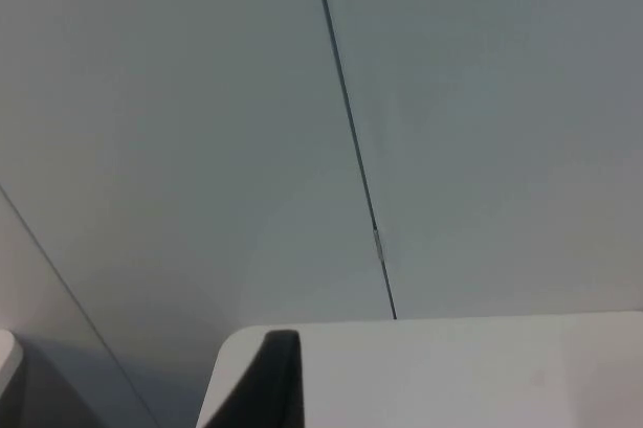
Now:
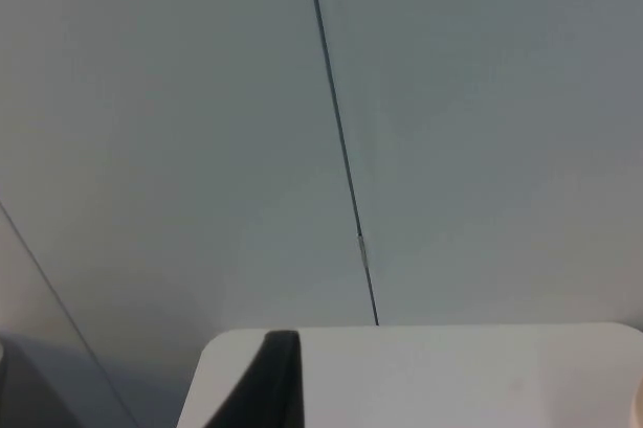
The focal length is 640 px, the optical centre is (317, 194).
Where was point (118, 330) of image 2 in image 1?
[136, 329]
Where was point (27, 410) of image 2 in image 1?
[49, 410]
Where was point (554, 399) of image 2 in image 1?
[577, 391]
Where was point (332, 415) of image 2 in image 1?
[351, 412]
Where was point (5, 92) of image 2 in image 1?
[14, 96]
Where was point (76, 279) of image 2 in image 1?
[92, 280]
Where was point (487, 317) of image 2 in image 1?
[507, 309]
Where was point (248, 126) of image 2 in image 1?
[258, 122]
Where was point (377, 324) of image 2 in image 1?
[394, 318]
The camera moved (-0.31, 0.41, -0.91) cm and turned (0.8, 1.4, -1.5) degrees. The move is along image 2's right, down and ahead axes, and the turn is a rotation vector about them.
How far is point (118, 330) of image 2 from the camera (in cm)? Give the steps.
In image 1: (136, 329)
Lens distortion: small
With the camera's turn undone = (136, 329) rotated by (-0.8, -1.4, 1.5) degrees = (115, 334)
Shift in y = 334 − 330 = 4 px, too small to triangulate
Depth ≈ 82.8 cm
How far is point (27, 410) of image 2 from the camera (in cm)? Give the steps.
In image 1: (49, 410)
Lens distortion: small
With the camera's turn undone = (49, 410) rotated by (-0.8, -1.4, 1.5) degrees = (23, 415)
Shift in y = 415 − 410 = 5 px, too small to triangulate
Depth ≈ 98.1 cm
